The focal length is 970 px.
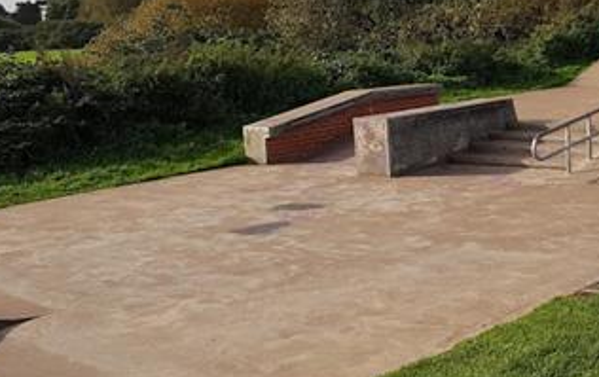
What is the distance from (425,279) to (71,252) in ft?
12.4

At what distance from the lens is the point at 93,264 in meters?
9.08

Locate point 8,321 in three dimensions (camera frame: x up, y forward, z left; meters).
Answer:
(-0.97, 7.42, 2.13)

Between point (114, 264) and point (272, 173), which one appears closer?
point (114, 264)

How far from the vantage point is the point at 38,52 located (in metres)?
17.4

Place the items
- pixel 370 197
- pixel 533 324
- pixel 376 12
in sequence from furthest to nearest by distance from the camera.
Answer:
pixel 376 12, pixel 370 197, pixel 533 324

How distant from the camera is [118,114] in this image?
16112 mm

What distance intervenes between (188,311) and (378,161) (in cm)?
610

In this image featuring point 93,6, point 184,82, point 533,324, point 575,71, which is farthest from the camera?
point 93,6

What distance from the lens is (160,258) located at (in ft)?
29.7

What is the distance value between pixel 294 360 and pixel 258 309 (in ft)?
3.93

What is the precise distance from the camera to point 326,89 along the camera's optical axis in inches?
749

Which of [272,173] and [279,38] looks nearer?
[272,173]

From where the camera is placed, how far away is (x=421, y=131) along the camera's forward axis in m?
13.2

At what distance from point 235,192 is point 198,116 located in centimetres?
474

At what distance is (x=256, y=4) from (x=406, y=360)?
34.4m

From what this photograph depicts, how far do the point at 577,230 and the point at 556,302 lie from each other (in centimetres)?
262

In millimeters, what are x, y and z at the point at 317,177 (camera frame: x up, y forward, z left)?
(158, 13275, -250)

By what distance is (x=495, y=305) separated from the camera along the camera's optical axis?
6716 mm

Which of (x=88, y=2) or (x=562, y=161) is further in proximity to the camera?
(x=88, y=2)

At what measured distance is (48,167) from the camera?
580 inches

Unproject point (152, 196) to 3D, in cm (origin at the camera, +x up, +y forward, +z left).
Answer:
(-9, 1268, 188)

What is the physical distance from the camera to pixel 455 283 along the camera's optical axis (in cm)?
739
